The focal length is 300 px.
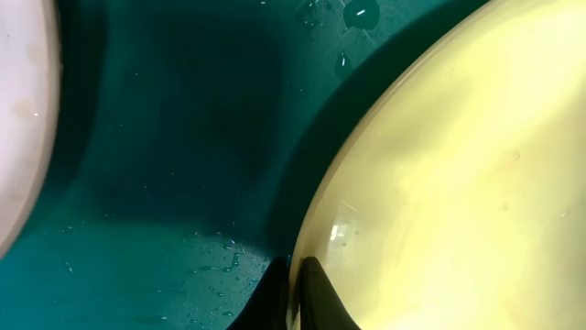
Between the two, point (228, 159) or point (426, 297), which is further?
point (426, 297)

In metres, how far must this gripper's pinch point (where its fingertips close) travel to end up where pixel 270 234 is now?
0.014

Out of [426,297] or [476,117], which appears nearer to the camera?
[476,117]

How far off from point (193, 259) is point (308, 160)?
5.0cm

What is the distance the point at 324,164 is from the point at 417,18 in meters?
0.047

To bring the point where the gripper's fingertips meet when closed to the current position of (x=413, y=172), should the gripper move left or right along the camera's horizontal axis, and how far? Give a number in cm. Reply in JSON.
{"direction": "right", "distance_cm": 3.8}

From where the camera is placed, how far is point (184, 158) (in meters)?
0.086

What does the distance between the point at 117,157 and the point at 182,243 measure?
0.033 metres

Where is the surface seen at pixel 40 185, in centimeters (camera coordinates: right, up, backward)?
(-7.3, -0.6, -8.4)

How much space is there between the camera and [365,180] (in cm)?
9.1

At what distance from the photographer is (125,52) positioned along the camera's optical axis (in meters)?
0.075

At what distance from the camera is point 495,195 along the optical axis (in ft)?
0.329

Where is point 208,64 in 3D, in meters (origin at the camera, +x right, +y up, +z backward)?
(-0.023, 0.026, -0.077)

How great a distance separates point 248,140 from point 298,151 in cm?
1.5

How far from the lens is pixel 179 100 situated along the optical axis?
3.15 inches

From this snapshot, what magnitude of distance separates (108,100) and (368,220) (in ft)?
0.273

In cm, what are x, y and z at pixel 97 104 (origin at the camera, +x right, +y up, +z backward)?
(-5.2, 1.6, -7.8)

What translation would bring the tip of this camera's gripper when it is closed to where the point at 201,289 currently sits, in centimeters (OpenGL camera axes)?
(-3.1, -0.9, -0.8)

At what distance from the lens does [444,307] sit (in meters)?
0.115

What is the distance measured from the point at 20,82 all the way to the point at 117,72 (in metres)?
0.023

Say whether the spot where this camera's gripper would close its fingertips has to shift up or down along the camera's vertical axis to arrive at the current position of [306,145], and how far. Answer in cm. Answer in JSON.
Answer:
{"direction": "up", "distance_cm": 4.0}

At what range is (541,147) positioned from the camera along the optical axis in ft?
0.312

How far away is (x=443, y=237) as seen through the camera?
0.342 feet

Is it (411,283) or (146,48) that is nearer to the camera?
(146,48)

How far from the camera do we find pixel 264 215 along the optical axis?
0.094 m
